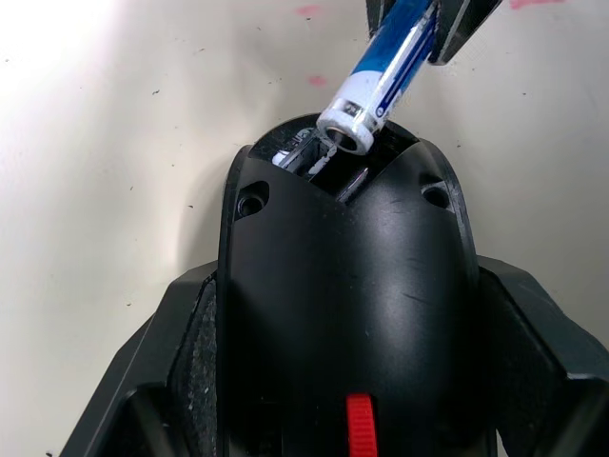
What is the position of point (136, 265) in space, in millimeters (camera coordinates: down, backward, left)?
(12, -112, 51)

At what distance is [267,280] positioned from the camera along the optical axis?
7.9cm

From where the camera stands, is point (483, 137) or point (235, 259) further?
point (483, 137)

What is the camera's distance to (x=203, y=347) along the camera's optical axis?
0.069 meters

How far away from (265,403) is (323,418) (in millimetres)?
11

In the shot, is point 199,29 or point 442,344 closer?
point 442,344

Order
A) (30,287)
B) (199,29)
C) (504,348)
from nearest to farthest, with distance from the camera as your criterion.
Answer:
(504,348) → (30,287) → (199,29)

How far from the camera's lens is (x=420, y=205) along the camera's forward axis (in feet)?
0.281

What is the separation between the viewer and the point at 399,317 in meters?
0.076

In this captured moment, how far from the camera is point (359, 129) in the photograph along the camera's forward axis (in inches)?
3.40

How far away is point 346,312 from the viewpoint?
0.250 feet

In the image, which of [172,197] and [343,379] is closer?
[343,379]

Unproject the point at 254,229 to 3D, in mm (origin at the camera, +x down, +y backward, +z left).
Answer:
(1, -84, 12)

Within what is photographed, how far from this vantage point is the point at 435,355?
74 millimetres

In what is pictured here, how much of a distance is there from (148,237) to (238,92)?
0.201ft

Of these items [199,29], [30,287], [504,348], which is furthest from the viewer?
[199,29]

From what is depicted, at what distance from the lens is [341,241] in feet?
0.266

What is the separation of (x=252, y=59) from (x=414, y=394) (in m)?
0.126

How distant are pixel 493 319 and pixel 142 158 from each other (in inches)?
4.54

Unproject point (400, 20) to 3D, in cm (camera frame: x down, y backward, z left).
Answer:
(-4.8, -8.6, -2.2)

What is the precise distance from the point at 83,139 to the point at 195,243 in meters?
0.061

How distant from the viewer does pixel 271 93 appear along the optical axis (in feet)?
0.446

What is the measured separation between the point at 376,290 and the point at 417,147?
0.038 m
